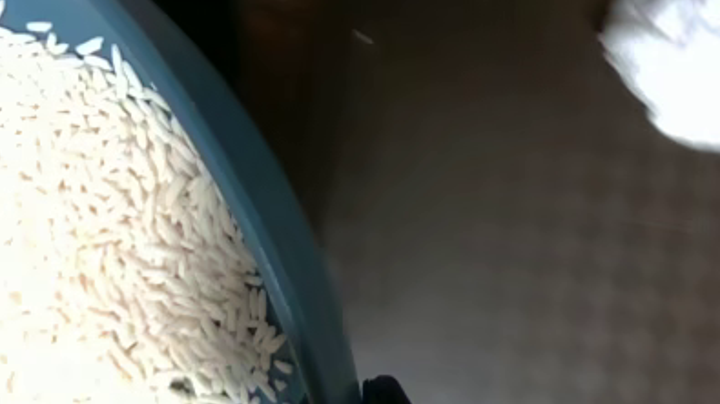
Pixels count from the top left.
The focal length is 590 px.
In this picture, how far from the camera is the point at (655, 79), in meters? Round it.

Roughly 0.23 m from the viewpoint.

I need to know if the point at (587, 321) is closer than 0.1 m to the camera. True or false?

False

